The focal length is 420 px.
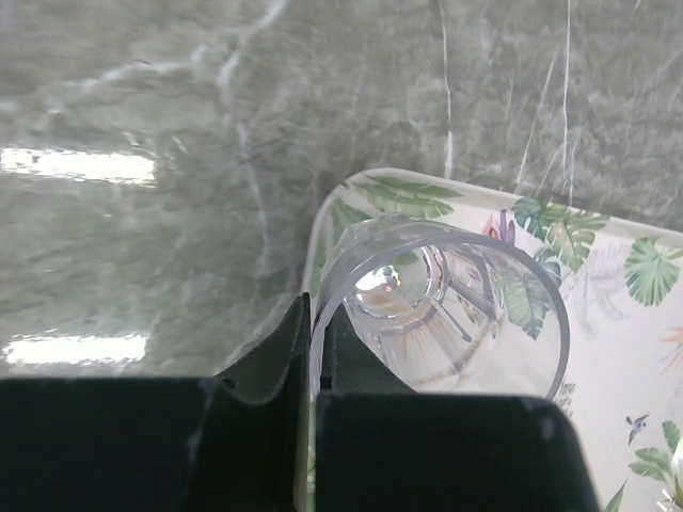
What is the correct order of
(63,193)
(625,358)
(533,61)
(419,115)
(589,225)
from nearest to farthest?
(63,193)
(419,115)
(533,61)
(589,225)
(625,358)

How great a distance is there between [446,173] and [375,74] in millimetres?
76

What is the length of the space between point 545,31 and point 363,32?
0.133 metres

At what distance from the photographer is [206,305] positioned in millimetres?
234

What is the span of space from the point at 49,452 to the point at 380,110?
24.4 cm

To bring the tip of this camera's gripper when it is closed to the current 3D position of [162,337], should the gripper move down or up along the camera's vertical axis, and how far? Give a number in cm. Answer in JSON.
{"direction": "down", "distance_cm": 2.6}

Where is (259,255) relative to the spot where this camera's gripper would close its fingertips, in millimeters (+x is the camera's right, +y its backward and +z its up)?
(-40, -90, 20)

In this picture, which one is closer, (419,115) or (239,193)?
(239,193)

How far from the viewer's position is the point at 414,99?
0.254 meters

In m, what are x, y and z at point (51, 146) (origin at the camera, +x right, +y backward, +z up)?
(-0.137, -0.196, 0.053)

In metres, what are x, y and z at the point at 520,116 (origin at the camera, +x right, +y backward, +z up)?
(0.123, -0.282, 0.097)

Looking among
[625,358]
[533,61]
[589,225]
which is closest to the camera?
[533,61]

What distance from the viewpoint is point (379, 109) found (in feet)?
0.812

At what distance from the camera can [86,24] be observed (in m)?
0.192

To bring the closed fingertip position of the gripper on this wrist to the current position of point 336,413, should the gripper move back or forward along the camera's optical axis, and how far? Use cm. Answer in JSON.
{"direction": "back", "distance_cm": 11.7}

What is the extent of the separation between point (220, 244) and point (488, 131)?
18.7 centimetres

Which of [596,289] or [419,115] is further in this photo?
[596,289]

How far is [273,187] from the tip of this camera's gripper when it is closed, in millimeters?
108

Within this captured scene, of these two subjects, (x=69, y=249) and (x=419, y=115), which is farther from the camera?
(x=419, y=115)

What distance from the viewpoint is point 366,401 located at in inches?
1.31

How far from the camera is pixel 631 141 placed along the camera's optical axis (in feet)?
1.052

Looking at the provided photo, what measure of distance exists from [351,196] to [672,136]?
11.19 inches

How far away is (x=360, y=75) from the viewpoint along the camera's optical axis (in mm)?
240

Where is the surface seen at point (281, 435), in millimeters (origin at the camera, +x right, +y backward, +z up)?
(-8, -56, -24)

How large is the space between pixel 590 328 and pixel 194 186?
0.313m

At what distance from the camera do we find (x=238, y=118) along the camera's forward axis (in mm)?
222

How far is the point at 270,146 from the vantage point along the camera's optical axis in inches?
9.06
